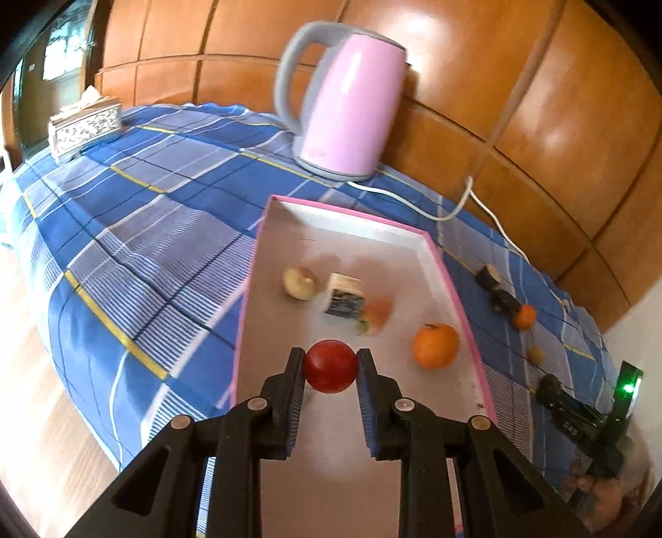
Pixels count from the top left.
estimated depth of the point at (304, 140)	332 millimetres
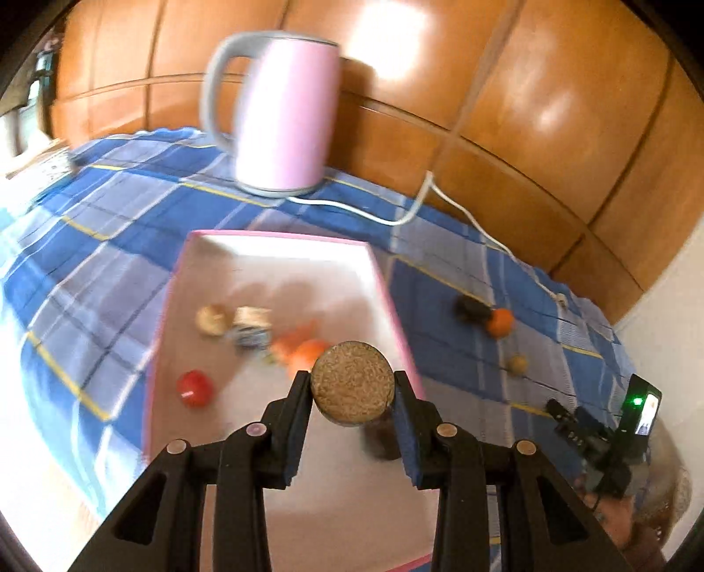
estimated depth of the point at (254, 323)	186 millimetres
